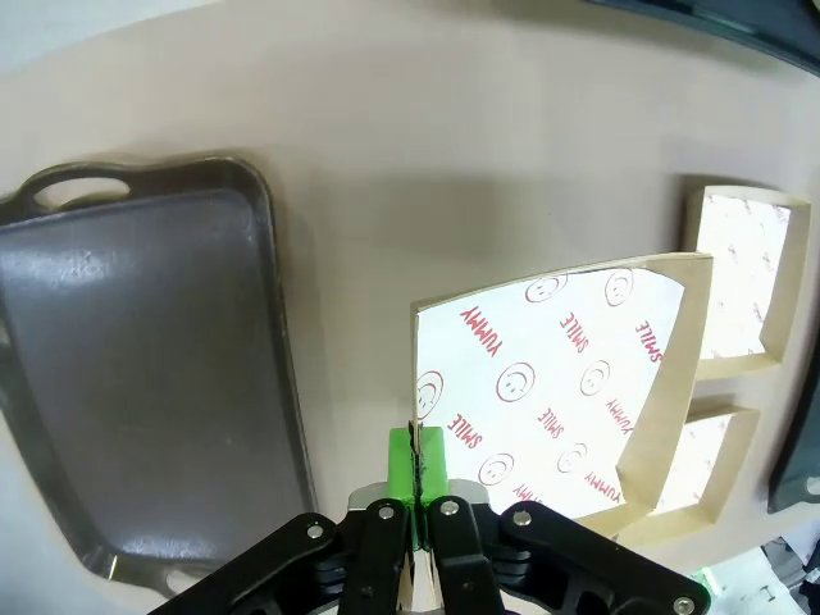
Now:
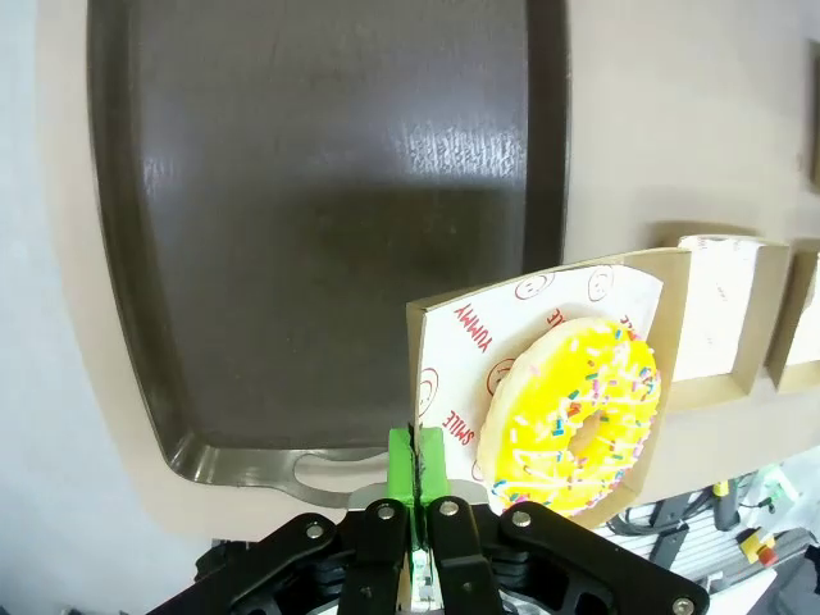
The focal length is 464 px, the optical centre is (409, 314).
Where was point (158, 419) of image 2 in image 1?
[69, 539]
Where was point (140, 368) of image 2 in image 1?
[50, 508]
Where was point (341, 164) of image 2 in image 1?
[140, 392]
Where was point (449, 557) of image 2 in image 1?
on the gripper
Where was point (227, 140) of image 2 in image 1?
[67, 368]
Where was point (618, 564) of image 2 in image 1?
on the gripper
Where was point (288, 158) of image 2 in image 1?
[106, 384]
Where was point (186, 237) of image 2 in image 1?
[60, 428]
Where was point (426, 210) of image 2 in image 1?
[205, 427]
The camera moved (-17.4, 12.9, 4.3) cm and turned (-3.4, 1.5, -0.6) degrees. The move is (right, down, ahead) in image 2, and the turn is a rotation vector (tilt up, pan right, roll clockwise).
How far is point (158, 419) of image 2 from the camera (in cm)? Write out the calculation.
Same point in image 1: (69, 539)
Lens distortion: too large to triangulate
Estimated depth ≈ 30.3 cm
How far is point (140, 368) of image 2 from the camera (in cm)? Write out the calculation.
Same point in image 1: (50, 508)
Lens distortion: too large to triangulate
Estimated depth ≈ 28.4 cm
